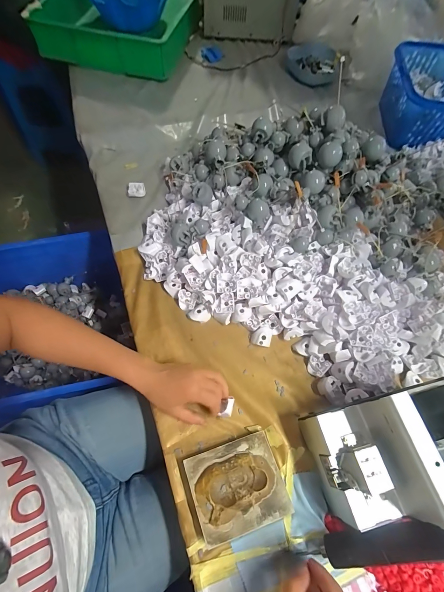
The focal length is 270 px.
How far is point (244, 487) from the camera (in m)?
0.337
